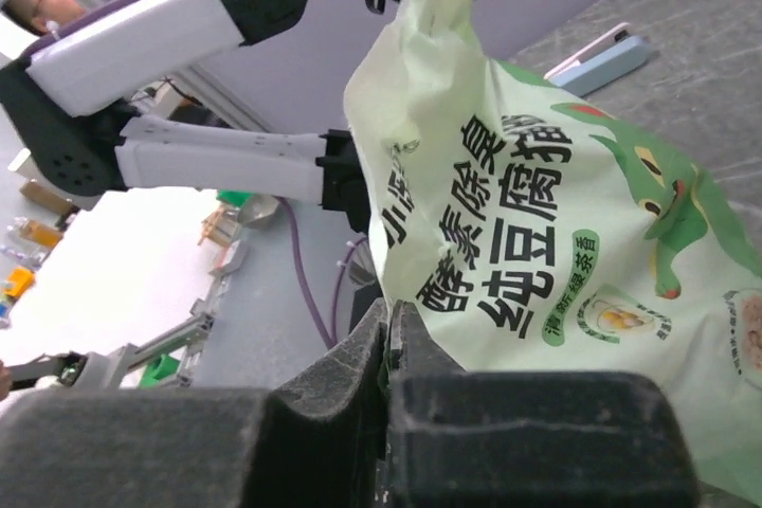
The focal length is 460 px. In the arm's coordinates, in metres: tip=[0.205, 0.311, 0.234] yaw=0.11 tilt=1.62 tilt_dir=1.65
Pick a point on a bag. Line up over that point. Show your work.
Bag: pixel (560, 243)
Where the gripper would land: (628, 486)
Error right in the picture ~ 0.043 m, after correcting for the viewing angle (in raw pixels, the point is left of the landing spot)
Error up in the picture ~ 0.049 m
Picture right, in the arm's axes = (cos(yaw), sin(yaw)) = (cos(0.11), sin(0.11)) = (0.994, 0.110)
Picture up, in the arm's axes = (-sin(yaw), cos(yaw)) = (-0.110, 0.994)
Move = error right * picture right + error up * picture up = 0.043 * (0.994, 0.110) + 0.049 * (-0.110, 0.994) = (0.037, 0.053) m
Goal = tip + move = (0.205, 0.311) + (0.037, 0.053) = (0.242, 0.364) m
Length of the move = sqrt(0.037**2 + 0.053**2) = 0.065 m
Lined up before moving (within 0.02 m)? 0.065 >= 0.02, so no
